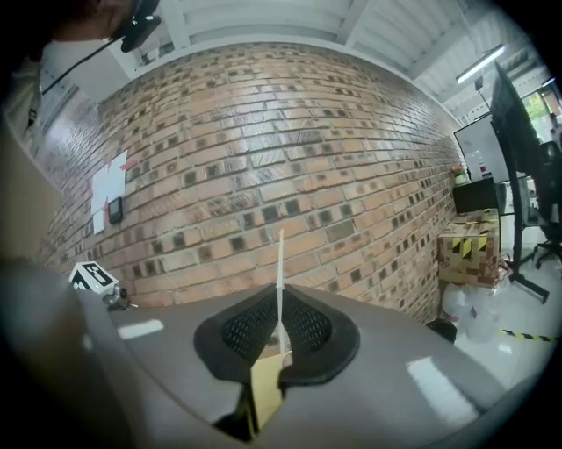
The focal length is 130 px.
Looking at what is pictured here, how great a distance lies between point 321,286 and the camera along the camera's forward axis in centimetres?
41.1

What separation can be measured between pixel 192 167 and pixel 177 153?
0.10 meters

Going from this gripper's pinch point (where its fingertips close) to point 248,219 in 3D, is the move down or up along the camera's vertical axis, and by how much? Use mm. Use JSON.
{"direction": "up", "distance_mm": 52}

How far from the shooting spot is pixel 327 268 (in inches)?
16.49

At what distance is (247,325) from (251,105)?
646 millimetres

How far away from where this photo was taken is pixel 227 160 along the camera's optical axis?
40.3 cm

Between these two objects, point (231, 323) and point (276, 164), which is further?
point (276, 164)

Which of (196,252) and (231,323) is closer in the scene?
(231,323)

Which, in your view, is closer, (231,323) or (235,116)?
(231,323)

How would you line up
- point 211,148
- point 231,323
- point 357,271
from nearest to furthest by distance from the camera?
point 231,323, point 211,148, point 357,271

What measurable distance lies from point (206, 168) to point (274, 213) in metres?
0.27

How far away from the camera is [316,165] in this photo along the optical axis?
44.5 cm

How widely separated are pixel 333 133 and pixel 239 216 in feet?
1.61

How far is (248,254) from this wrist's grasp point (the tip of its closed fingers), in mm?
301

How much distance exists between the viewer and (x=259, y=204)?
15.99 inches

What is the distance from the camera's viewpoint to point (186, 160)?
0.38 meters

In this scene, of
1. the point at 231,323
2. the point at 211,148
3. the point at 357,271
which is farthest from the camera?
the point at 357,271

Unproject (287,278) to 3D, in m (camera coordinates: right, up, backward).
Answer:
(0.022, -0.187, -0.399)

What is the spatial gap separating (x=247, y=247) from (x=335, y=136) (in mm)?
542

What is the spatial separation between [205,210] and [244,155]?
0.728 feet

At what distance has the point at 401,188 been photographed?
507mm

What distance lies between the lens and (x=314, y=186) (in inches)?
17.16

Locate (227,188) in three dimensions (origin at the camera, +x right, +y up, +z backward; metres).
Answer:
(-0.165, 0.096, -0.396)

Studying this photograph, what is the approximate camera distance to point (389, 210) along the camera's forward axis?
481 millimetres

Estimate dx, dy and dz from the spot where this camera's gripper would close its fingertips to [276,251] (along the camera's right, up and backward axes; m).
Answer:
(-0.006, -0.045, -0.295)

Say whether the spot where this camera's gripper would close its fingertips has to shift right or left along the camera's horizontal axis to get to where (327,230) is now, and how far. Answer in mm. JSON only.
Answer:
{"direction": "right", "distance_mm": 166}

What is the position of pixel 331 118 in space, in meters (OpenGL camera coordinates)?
(0.223, 0.442, -0.480)
